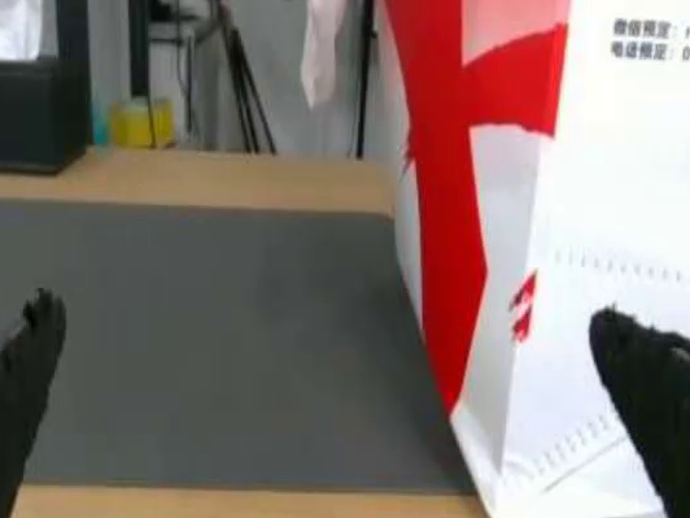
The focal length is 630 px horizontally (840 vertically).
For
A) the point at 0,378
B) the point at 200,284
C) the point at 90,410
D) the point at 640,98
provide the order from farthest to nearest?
1. the point at 200,284
2. the point at 90,410
3. the point at 640,98
4. the point at 0,378

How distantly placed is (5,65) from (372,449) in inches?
23.01

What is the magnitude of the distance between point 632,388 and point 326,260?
0.423 metres

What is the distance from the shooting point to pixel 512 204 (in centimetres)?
24.8

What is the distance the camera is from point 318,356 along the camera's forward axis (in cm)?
39.1

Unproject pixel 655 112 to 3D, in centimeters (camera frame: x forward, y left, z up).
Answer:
(23.2, -10.5, 3.7)

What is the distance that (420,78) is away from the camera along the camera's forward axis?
0.293 meters

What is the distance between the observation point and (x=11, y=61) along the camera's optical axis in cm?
69.4

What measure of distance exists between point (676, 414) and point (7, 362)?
105mm

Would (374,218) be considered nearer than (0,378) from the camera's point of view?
No

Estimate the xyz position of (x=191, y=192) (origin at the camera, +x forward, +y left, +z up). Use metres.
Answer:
(0.679, 0.167, 0.053)

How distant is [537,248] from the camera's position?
0.242 meters

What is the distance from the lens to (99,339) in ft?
1.283

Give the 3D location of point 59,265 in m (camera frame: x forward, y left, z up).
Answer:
(0.483, 0.227, -0.004)

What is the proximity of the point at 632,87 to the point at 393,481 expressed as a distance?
155 millimetres

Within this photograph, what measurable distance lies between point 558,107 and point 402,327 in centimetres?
21.4

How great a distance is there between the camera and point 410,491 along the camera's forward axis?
288mm

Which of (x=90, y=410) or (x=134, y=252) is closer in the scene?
(x=90, y=410)

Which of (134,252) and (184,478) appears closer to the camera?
(184,478)

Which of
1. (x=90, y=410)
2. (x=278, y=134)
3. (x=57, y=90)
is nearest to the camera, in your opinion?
(x=90, y=410)

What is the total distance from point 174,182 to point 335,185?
18.6 centimetres

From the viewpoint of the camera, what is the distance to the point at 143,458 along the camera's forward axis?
0.966ft

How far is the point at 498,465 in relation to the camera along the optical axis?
0.838ft
